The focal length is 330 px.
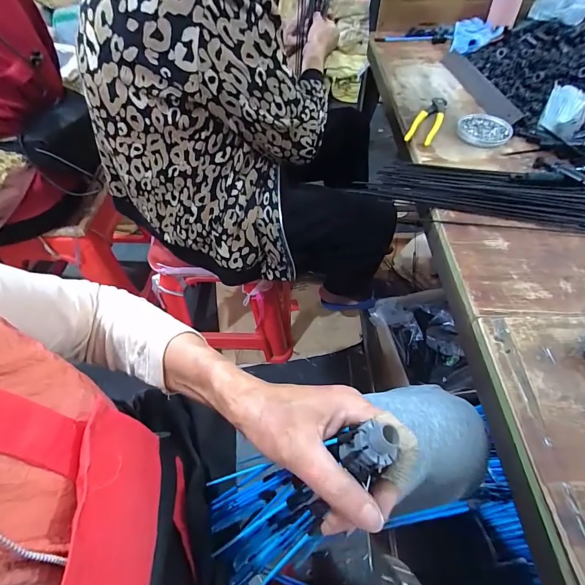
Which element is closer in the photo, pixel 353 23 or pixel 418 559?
pixel 418 559

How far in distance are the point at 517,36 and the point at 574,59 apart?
20.9cm

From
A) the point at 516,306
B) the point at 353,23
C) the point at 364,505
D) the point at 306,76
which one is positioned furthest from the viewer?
the point at 353,23

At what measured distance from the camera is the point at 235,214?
653 mm

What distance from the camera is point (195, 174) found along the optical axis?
2.027ft

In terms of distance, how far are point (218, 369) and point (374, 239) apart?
46.5 cm

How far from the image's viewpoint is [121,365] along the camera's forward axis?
0.338 m

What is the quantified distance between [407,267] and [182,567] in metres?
1.198

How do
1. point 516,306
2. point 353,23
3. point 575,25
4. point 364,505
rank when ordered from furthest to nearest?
point 353,23, point 575,25, point 516,306, point 364,505

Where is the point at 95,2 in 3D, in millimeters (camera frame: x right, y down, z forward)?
(-275, -404, 467)

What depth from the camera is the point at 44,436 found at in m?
0.170

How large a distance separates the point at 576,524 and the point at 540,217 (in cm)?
37.4

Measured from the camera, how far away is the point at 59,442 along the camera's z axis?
0.575ft

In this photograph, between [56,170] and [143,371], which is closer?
[143,371]

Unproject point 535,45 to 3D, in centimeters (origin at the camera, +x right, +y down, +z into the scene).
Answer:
(53.3, -54.2, 73.3)

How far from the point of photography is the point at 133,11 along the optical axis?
1.472ft

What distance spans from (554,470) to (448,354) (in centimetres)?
66.2

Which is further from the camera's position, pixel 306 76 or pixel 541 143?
pixel 306 76

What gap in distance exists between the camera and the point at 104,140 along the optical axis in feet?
2.001

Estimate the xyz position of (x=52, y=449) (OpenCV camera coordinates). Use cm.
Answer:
(-12.3, 8.0, 17.2)

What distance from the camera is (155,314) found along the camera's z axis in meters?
0.339

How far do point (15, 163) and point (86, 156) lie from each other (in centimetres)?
13.0

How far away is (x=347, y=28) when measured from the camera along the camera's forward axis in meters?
1.758
